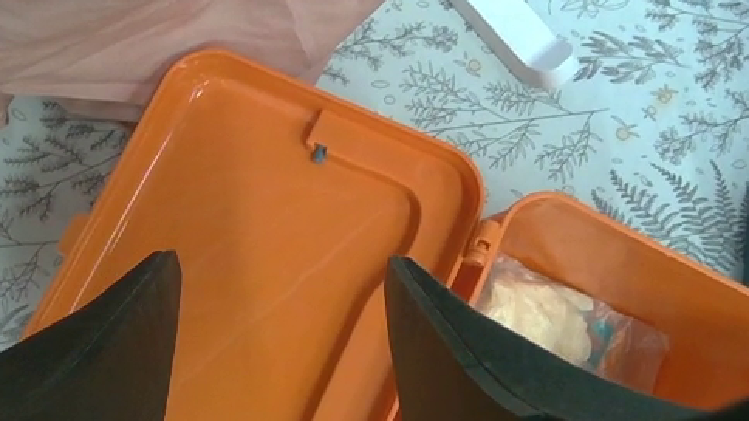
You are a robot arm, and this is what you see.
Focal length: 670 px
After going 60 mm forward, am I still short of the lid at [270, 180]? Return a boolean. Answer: true
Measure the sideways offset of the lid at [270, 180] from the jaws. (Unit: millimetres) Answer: left by 10
